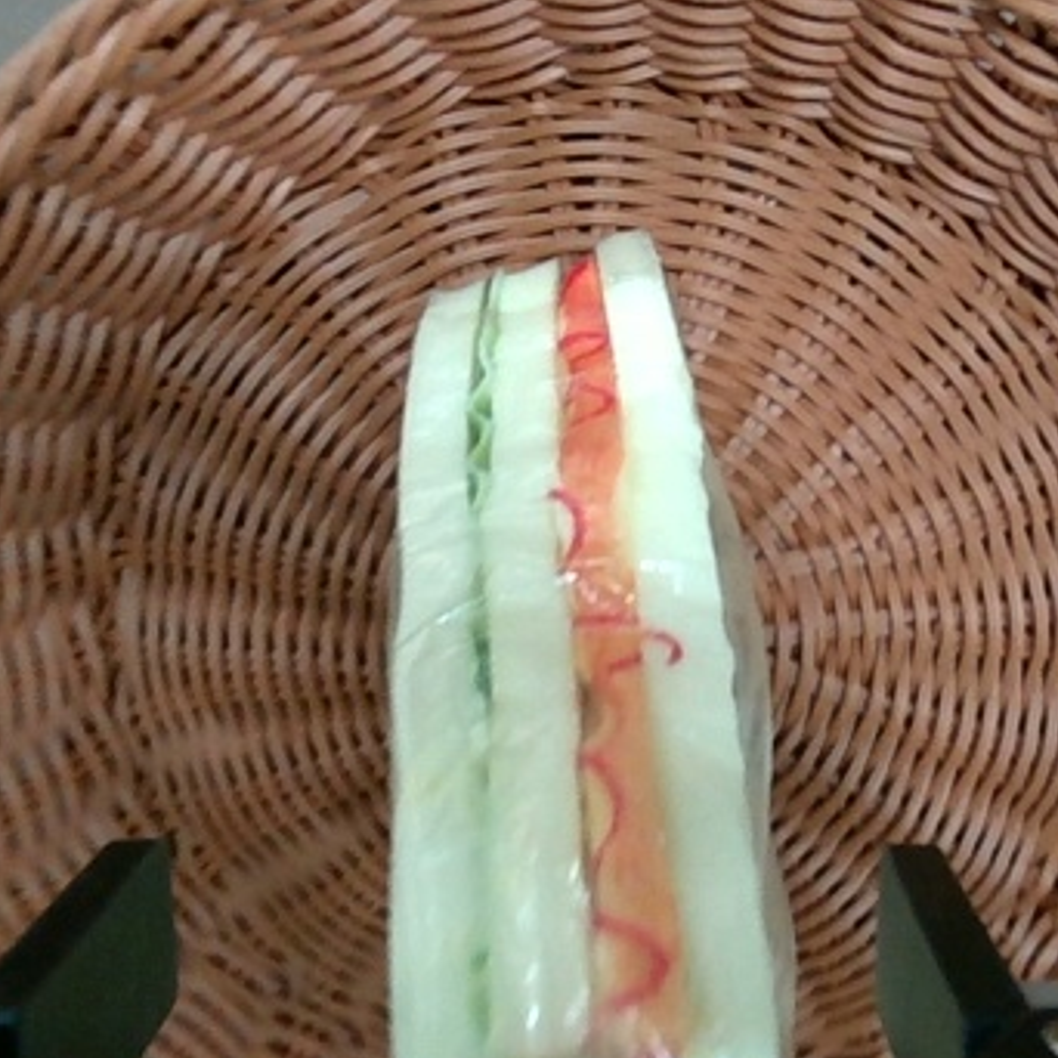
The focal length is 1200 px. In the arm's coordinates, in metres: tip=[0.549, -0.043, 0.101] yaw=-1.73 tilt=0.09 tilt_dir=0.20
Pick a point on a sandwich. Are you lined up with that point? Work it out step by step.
Sandwich: at (576, 728)
Spot straight below the gripper: (535, 861)
Error right in the image ≈ 0.005 m
Error up in the image ≈ 0.018 m
Image right, in the arm's axes = (cos(yaw), sin(yaw)) = (cos(-1.73), sin(-1.73)) = (-0.159, -0.987)
Image up, in the arm's axes = (-sin(yaw), cos(yaw)) = (0.987, -0.159)
Move = error right × image right + error up × image up = 0.005 × (-0.159, -0.987) + 0.018 × (0.987, -0.159) = (0.017, -0.008) m
Goal = tip + move = (0.549, -0.043) + (0.017, -0.008) = (0.566, -0.051) m
Length of the move = √(0.017² + (-0.008)²) = 0.019 m
Lined up (within 0.02 m)? 0.019 < 0.02, so yes
